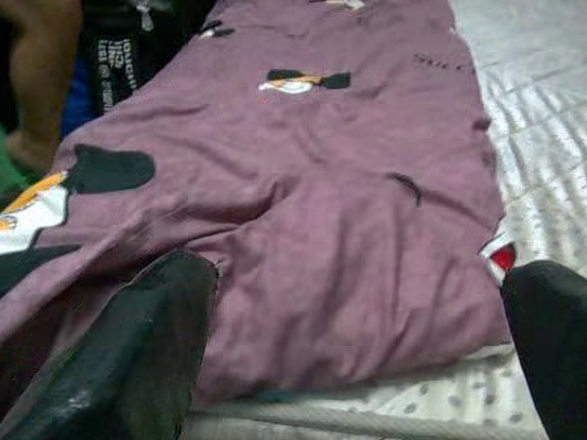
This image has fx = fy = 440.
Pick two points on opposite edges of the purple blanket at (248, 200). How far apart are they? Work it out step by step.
True size ≈ 43.7 cm
Edges: (5, 211), (496, 189)
Apparent size = √((496 - 5)² + (211 - 189)²) = 491 px
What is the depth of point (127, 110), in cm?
53.6
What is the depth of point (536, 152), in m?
0.503
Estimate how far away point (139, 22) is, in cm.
106.1
